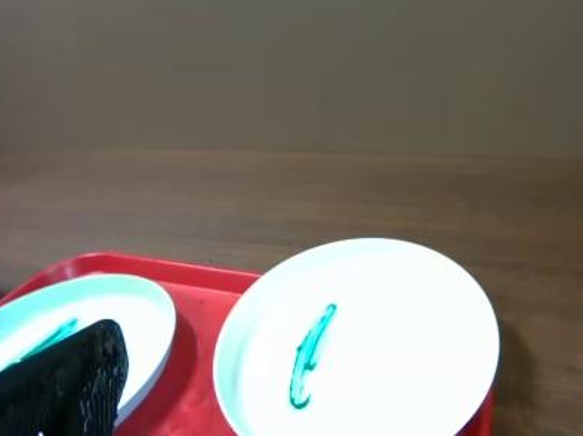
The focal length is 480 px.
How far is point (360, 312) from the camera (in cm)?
35.4
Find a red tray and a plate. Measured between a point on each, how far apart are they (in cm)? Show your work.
Red tray: pixel (178, 411), depth ≈ 30.5 cm
Plate: pixel (355, 353), depth ≈ 32.3 cm
Difference across the image ≈ 11.8 cm
Depth difference = 32.3 - 30.5 = 1.8 cm
Distance = sqrt(difference across the image^2 + depth difference^2) = sqrt(11.8^2 + 1.8^2) = 11.9 cm
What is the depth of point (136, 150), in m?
0.775
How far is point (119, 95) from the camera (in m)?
0.746
